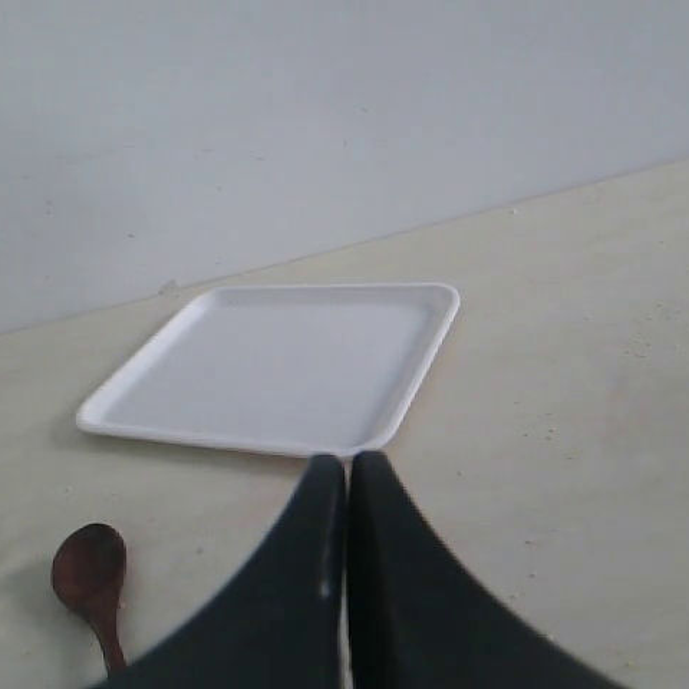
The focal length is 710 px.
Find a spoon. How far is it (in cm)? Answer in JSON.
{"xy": [89, 560], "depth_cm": 39.2}
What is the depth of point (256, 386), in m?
0.518
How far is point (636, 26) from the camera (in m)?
0.596
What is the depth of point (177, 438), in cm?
48.0
